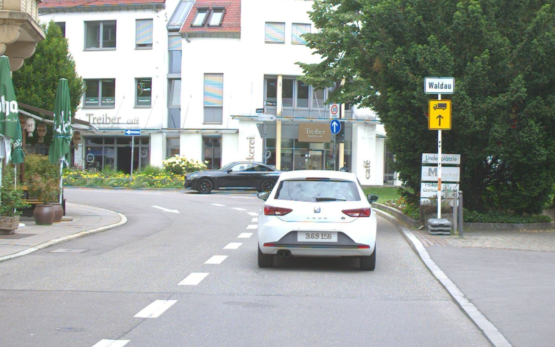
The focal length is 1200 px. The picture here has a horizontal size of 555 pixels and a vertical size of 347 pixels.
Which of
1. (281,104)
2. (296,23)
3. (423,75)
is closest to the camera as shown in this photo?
(423,75)

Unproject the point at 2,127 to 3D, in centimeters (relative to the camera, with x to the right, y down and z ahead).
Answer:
(-667, -111, 2907)

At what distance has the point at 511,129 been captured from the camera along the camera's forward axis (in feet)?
81.5

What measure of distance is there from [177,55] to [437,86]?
43.0 m

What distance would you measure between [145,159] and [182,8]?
369 inches

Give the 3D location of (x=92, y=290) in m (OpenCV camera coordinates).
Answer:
(-2.21, 1.39, 14.28)

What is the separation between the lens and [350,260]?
657 inches

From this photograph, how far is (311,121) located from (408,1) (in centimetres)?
3705

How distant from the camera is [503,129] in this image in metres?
24.6

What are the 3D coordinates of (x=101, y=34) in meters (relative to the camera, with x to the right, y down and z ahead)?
(-10.01, -7.84, 68.21)

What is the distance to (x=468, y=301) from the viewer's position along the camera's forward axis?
13.9 metres

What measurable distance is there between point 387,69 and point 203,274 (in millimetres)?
12394

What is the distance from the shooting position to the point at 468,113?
2450cm

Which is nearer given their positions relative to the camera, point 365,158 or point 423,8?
point 423,8

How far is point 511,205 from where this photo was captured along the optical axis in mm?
28315

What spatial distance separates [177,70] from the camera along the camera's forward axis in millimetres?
66001

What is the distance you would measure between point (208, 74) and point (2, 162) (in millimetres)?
36274

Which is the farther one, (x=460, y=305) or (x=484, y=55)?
(x=484, y=55)

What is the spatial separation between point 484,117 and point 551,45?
203 cm

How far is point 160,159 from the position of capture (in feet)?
216

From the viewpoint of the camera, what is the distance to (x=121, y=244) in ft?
74.2

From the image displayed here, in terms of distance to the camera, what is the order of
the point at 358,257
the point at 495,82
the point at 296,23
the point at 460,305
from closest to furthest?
the point at 460,305 < the point at 358,257 < the point at 495,82 < the point at 296,23

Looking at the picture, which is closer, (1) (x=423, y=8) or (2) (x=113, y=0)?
(1) (x=423, y=8)
